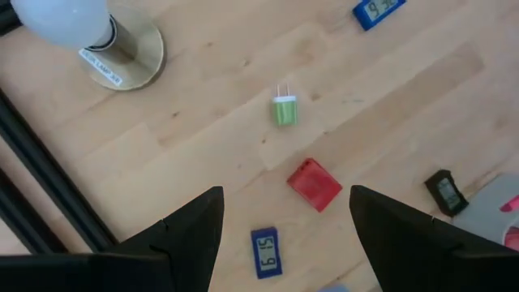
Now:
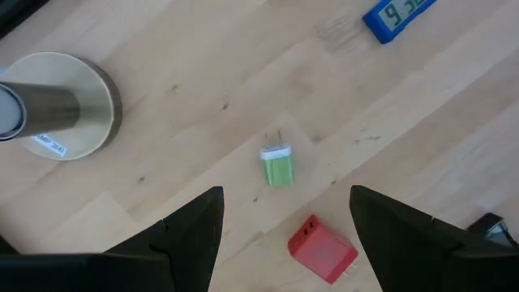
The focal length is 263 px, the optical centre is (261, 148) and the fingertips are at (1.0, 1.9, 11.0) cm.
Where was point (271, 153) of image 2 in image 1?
[281, 98]
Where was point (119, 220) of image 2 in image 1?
[150, 149]
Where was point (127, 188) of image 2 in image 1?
[162, 121]
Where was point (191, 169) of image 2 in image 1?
[216, 110]
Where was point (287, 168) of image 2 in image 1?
[293, 110]
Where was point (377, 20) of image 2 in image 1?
[363, 12]
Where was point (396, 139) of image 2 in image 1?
[373, 104]
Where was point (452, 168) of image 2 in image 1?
[414, 132]
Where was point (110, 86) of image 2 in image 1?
[162, 36]
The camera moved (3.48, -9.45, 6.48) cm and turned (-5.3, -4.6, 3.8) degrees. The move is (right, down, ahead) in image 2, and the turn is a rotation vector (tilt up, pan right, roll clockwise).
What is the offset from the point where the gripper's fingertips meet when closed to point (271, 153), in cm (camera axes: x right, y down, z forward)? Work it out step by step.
In image 1: (281, 98)
Lens distortion: small
Corrected for the turn = (281, 98) rotated by (5.3, 4.6, -3.8) degrees = (299, 70)
Shift in y = 70 - 153 = -83 px
Pixels from centre = 70 - 148 = -78 px
Depth = (focal length · move down - pixels from centre · move ahead) / shift = (263 · (-9.45) - (-78) · 6.48) / (-83) = (-2485.35 - (-505.44)) / (-83) = -1979.91 / (-83) = 23.9 cm
Right of the camera = (x - centre x) · depth / focal length = (271 - 261) · 23.9 / 263 = 0.9 cm
Down from the camera = (y - centre y) · depth / focal length = (153 - 148) · 23.9 / 263 = 0.5 cm
From the fingertips = (right, down, depth) - fingertips = (0.9, 0.5, 23.9) - (1.0, 1.9, 11.0) = (-0.1, -1.4, 12.9) cm
Between the fingers? no
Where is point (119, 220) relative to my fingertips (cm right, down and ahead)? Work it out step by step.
In image 1: (150, 149)
Lens distortion: small
Corrected for the turn = (150, 149) rotated by (5.3, 4.6, -3.8) degrees = (173, 131)
Shift in y = 131 - 220 = -89 px
Pixels from centre = 131 - 148 = -17 px
Depth = (focal length · move down - pixels from centre · move ahead) / shift = (263 · (-9.45) - (-17) · 6.48) / (-89) = (-2485.35 - (-110.16)) / (-89) = -2375.19 / (-89) = 26.7 cm
Right of the camera = (x - centre x) · depth / focal length = (119 - 261) · 26.7 / 263 = -14.4 cm
Down from the camera = (y - centre y) · depth / focal length = (220 - 148) · 26.7 / 263 = 7.3 cm
From the fingertips = (right, down, depth) - fingertips = (-14.4, 7.3, 26.7) - (1.0, 1.9, 11.0) = (-15.4, 5.4, 15.7) cm
Between the fingers? no
